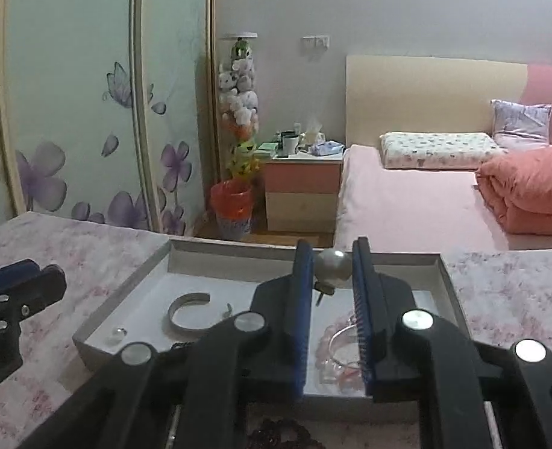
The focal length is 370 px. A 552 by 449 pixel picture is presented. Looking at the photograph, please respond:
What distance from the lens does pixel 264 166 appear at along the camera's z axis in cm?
210.5

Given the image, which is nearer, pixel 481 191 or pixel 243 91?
pixel 481 191

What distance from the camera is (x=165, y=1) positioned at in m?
1.589

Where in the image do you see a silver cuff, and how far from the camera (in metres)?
[187,313], 0.370 metres

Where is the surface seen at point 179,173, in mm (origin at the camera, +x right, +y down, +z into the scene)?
(-541, -269, 2014)

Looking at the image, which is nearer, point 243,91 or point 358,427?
point 358,427

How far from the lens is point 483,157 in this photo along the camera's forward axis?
64.22 inches

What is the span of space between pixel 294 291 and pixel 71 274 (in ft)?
1.445

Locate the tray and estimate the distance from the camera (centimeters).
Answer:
(455, 298), 31.0 centimeters

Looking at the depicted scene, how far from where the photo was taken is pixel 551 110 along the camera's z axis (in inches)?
69.83

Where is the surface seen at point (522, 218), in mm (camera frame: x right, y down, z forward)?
(805, 8, 1029)

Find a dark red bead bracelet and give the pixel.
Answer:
(283, 446)

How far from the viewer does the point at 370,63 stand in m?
1.998

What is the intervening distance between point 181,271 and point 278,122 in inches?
78.54

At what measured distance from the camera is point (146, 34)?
1.491 meters

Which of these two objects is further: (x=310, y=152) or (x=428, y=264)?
(x=310, y=152)

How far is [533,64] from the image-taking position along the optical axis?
5.771 ft

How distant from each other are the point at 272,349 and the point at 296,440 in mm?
191

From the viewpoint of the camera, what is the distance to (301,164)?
6.679 ft

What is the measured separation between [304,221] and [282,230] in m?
0.148
